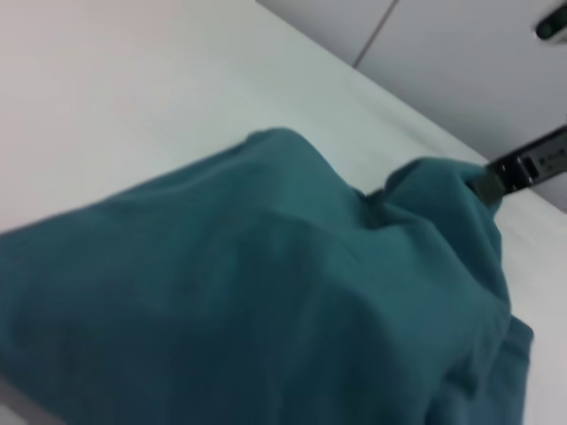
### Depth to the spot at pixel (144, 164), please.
0.339 m

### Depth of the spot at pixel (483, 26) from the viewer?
0.672 m

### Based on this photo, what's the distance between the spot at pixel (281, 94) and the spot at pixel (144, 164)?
0.233 m

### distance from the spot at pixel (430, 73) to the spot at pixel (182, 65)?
0.376 m

